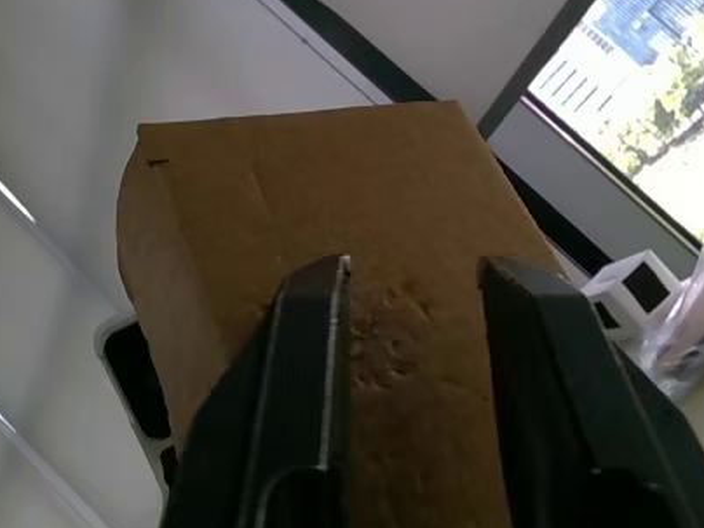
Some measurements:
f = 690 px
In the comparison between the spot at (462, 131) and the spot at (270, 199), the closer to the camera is the spot at (270, 199).
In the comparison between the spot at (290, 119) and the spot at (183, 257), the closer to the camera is the spot at (183, 257).
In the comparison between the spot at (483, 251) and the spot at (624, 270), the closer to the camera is the spot at (483, 251).
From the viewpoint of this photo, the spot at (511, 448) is 3.2 inches away.
